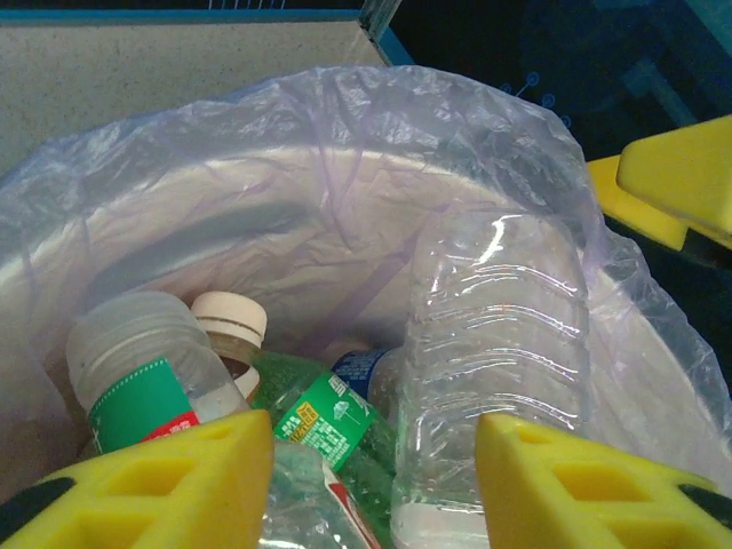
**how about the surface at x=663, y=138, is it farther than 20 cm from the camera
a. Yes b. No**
b

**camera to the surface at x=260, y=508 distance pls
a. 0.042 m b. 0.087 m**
b

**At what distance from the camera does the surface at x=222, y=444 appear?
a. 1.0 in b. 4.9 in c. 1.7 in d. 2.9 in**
d

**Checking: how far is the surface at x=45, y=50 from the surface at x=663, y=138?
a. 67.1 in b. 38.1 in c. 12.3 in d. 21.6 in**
d

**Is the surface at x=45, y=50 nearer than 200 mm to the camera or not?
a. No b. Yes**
a

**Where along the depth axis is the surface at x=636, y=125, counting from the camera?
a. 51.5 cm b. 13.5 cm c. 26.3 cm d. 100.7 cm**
a

